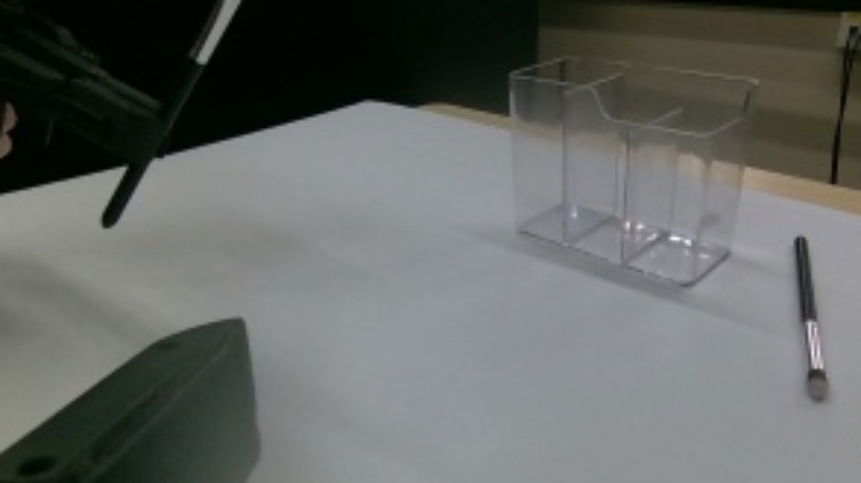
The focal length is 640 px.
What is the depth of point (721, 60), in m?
1.480
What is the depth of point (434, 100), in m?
1.266
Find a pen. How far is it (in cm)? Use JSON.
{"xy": [818, 384], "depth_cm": 26.7}
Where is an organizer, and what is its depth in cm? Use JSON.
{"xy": [628, 130], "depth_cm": 32.8}
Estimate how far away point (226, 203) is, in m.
0.483
